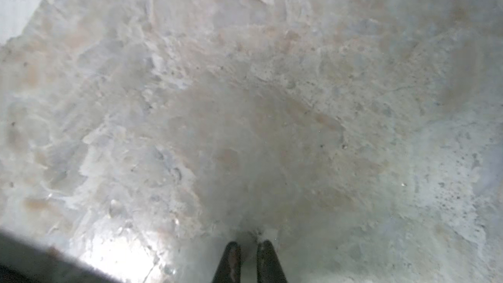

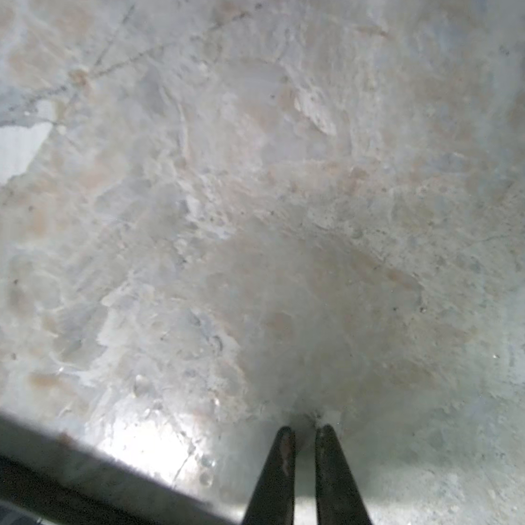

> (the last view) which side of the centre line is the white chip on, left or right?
left
